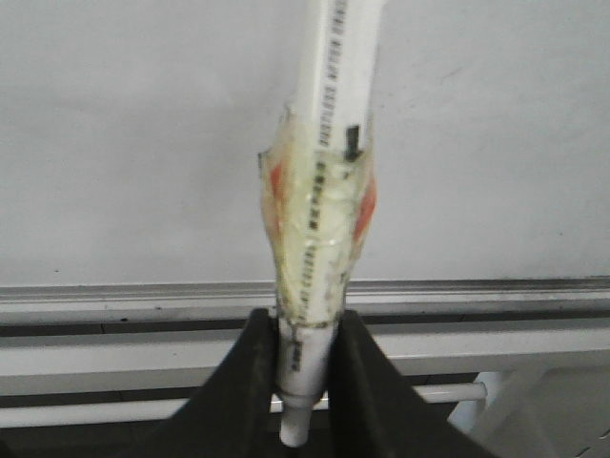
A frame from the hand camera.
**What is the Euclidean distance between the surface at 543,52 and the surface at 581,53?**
0.012 meters.

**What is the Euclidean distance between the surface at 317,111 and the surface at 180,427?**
0.050 meters.

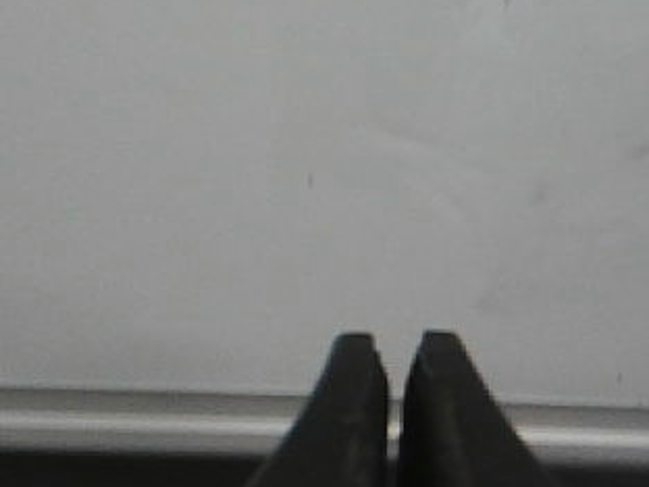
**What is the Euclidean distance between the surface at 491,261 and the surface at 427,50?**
0.057 meters.

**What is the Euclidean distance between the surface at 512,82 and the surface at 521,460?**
0.155 meters.

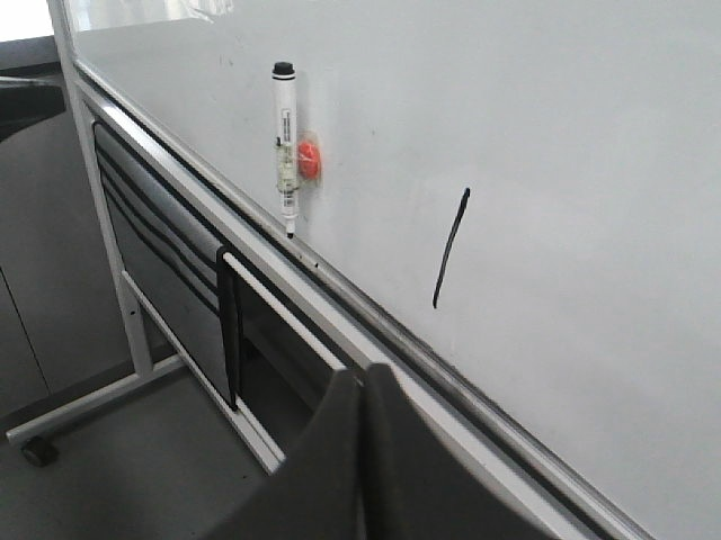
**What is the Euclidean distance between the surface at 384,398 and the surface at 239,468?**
1.260 meters.

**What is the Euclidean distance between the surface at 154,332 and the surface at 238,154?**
0.905 meters.

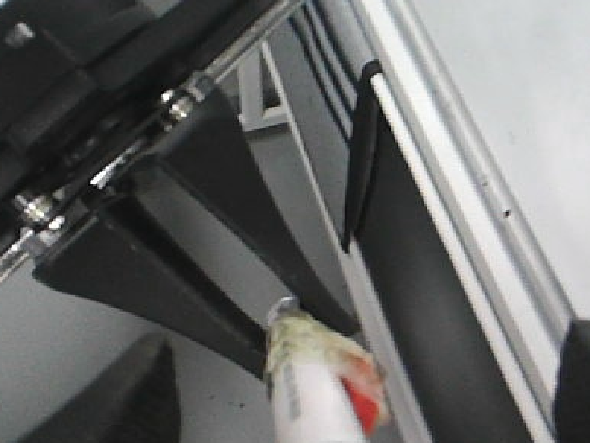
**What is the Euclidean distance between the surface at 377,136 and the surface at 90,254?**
0.440 meters.

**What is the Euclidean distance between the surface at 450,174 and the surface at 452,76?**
0.059 meters.

